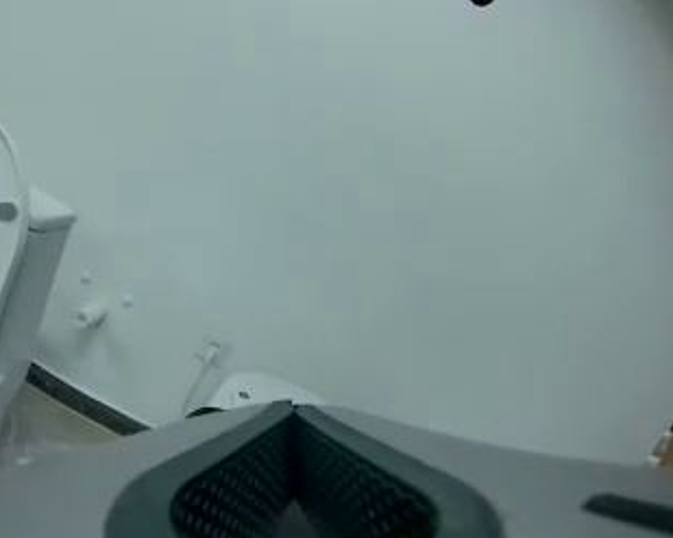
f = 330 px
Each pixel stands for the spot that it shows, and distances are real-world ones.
Euclidean the point at <508, 179>–the point at <1, 155>: 119 centimetres
depth reading for the point at <16, 454>: 59 centimetres
estimated depth of the point at <147, 417>: 90 centimetres
Distance (the point at <462, 301>, the point at <16, 454>): 136 centimetres
lens-to-point at <462, 301> distance: 98 centimetres
Euclidean the point at <14, 31>–the point at <399, 46>: 118 centimetres
the point at <399, 46> z-depth: 79 centimetres
estimated depth of the point at <14, 31>: 56 centimetres
